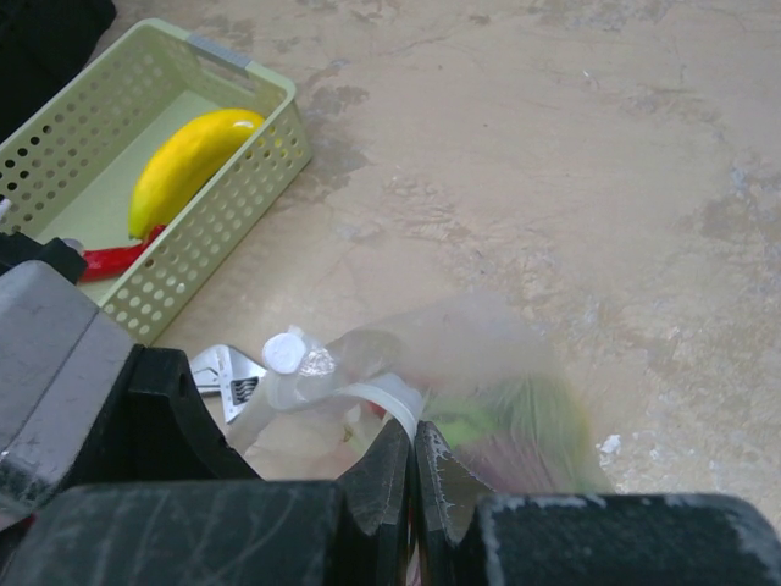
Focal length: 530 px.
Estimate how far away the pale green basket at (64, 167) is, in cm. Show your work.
Real size ≈ 24.0 cm
Opposite edges: (78, 239), (237, 53)
Size in the image = √((237 - 78)² + (239 - 53)²) = 245 px
Depth = focal length × real size / size in the image = 530 × 24.0 / 245 = 51.9 cm
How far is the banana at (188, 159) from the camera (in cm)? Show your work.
Real size ≈ 13.7 cm
Opposite edges: (128, 223), (236, 109)
Size in the image = √((236 - 128)² + (223 - 109)²) = 157 px
Depth = focal length × real size / size in the image = 530 × 13.7 / 157 = 46.2 cm
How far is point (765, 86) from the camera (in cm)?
48.3
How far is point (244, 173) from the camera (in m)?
0.442
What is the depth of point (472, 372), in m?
0.408
